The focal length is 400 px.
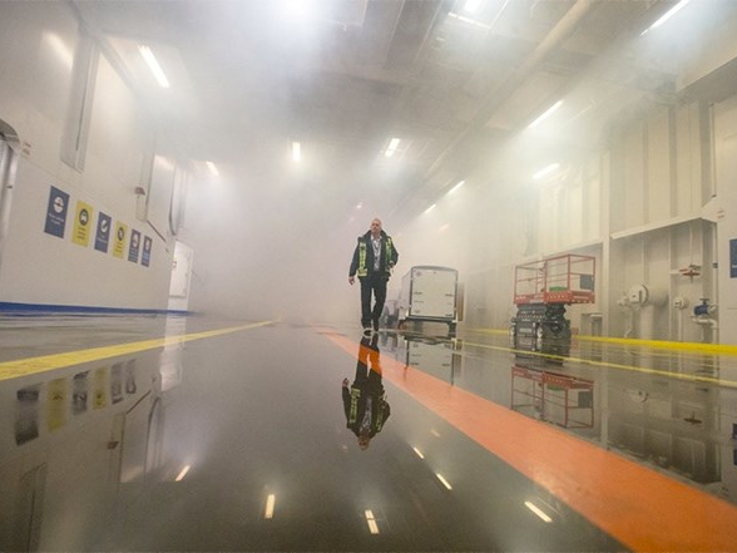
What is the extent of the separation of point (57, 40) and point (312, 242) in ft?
47.7

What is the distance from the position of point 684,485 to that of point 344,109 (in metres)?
10.9

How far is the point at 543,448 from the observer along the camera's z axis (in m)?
0.90

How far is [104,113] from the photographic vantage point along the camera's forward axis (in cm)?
902

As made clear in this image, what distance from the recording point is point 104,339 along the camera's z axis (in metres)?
2.82

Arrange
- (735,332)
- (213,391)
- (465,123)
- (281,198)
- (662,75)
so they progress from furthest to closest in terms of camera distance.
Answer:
1. (281,198)
2. (465,123)
3. (662,75)
4. (735,332)
5. (213,391)

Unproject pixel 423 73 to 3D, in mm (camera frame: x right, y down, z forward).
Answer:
(1202, -4431, 8737)

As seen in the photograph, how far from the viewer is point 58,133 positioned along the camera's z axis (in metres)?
7.47

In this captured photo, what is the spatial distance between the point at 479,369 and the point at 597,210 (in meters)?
9.98

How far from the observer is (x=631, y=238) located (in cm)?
927

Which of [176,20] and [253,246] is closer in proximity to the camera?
[176,20]

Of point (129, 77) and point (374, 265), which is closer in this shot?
point (374, 265)

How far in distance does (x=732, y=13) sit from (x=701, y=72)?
0.94 m

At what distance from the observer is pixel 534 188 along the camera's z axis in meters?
13.2

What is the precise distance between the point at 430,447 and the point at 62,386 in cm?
109

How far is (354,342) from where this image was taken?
4053mm

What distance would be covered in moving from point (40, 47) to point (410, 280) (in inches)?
373

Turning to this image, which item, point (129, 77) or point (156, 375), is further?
point (129, 77)

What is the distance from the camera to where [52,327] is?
3.76 m

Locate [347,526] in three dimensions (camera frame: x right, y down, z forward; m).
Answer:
(-0.02, 0.30, 0.49)

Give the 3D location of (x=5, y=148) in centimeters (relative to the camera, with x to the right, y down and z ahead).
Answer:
(-555, -196, 642)

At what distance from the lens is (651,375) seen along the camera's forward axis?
2453 millimetres

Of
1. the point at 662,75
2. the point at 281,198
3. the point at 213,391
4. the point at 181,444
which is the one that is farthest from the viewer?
the point at 281,198
